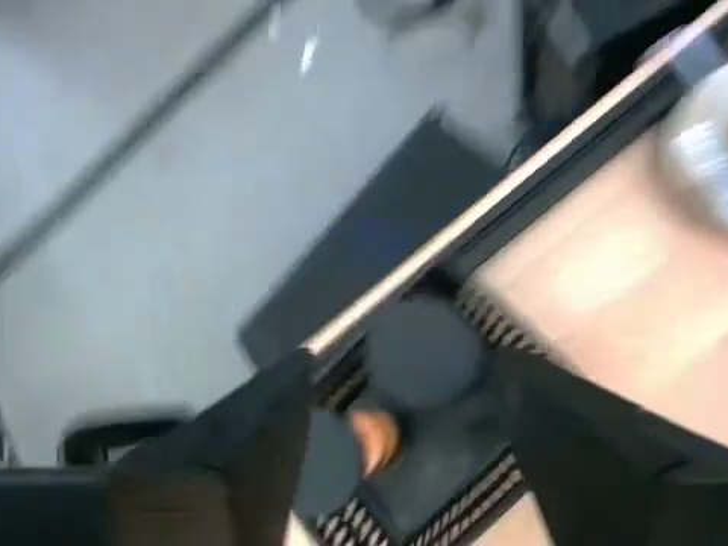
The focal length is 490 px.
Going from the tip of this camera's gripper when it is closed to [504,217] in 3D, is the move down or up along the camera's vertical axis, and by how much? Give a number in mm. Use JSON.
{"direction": "up", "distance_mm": 52}

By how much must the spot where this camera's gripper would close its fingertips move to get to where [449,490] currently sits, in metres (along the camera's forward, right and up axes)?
(0.162, 0.039, -0.101)

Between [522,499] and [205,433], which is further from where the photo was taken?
[522,499]

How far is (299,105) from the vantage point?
134.2cm

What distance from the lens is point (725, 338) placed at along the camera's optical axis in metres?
0.255

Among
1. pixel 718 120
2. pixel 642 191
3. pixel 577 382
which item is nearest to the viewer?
pixel 577 382

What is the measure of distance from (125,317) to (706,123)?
1.455m

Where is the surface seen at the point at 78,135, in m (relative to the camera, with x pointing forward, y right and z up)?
(1.571, -0.928, 0.445)

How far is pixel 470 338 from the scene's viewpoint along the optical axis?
7.68 inches

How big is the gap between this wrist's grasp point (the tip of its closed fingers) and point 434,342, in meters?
0.091

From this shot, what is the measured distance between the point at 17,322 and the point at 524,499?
1.727 m

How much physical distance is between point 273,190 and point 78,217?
2.248ft

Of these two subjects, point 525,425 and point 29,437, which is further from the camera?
point 29,437

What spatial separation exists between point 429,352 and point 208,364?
3.972ft

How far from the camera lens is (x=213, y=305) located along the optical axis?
1325mm

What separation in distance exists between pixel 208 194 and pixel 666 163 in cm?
127.5

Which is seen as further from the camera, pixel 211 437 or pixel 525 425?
pixel 525 425

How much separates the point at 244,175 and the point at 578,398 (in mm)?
1363

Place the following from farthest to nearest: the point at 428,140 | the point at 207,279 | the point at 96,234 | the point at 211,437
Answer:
the point at 96,234, the point at 207,279, the point at 428,140, the point at 211,437

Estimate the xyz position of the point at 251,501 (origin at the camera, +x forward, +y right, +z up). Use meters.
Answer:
(0.066, -0.015, -0.031)

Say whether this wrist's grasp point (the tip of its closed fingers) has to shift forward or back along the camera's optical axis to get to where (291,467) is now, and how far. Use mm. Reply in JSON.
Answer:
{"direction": "back", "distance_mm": 23}

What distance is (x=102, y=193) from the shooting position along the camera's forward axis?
4.950 feet

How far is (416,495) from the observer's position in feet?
0.913

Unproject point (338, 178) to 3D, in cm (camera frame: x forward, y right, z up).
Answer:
(127.2, -6.6, 24.4)

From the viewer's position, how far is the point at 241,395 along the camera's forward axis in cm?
8.0

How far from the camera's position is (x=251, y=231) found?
1.327m

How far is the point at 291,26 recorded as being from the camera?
140.1 cm
